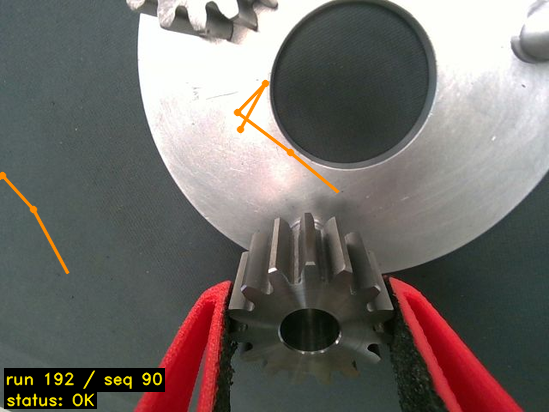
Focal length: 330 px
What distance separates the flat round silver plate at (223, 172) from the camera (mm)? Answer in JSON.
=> {"result_mm": 115}
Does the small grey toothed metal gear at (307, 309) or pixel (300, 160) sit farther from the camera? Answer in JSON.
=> {"result": "pixel (300, 160)"}
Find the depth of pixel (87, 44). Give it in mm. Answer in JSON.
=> {"result_mm": 109}
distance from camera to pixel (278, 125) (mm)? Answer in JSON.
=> {"result_mm": 107}
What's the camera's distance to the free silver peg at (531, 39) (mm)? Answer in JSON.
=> {"result_mm": 85}
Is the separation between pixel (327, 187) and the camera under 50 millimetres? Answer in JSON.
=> {"result": false}
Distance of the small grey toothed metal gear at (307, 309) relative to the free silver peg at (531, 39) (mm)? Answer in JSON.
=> {"result_mm": 92}
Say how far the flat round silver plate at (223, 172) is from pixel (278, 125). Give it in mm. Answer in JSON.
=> {"result_mm": 25}
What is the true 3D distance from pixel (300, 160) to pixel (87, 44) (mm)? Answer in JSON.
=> {"result_mm": 81}
